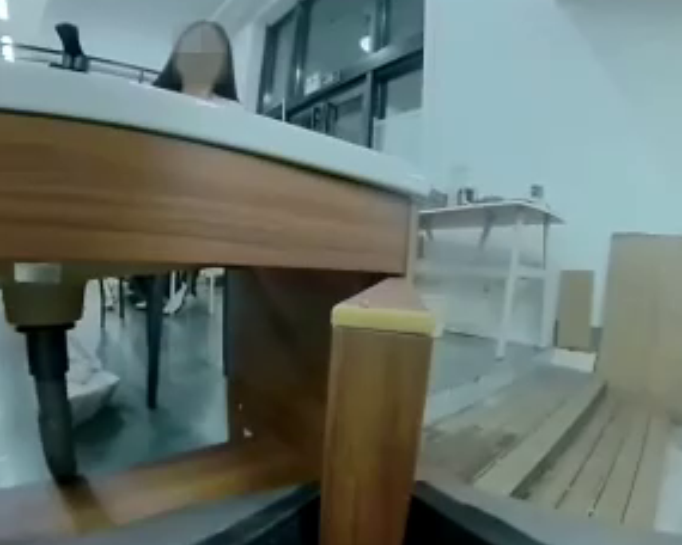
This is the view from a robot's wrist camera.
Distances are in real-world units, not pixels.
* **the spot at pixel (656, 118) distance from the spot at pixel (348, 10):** 3.84 meters.
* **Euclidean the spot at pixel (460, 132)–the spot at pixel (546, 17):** 1.01 meters.
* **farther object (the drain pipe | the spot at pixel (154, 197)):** The drain pipe.
